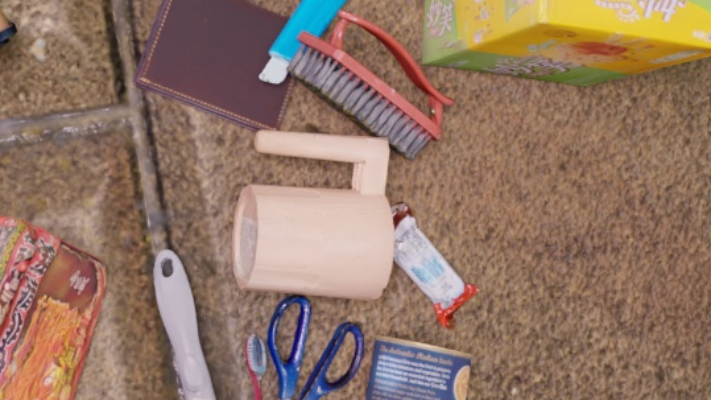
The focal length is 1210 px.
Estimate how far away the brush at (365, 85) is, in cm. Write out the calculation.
Edges: (298, 34), (439, 136)
True span across the view ≈ 13.6 cm
Span in pixels = √((439 − 298)² + (136 − 34)²) = 174 px
Depth = focal length × true span ÷ span in pixels = 1210 × 13.6 ÷ 174 = 94.6 cm
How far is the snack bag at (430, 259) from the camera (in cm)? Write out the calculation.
Edges: (392, 208), (469, 299)
True span across the view ≈ 9.4 cm
Span in pixels = √((469 − 392)² + (299 − 208)²) = 119 px
Depth = focal length × true span ÷ span in pixels = 1210 × 9.4 ÷ 119 = 95.6 cm
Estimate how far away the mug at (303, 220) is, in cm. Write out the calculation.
Edges: (313, 133), (313, 296)
True span across the view ≈ 12.2 cm
Span in pixels = 296 − 133 = 163 px
Depth = focal length × true span ÷ span in pixels = 1210 × 12.2 ÷ 163 = 90.6 cm
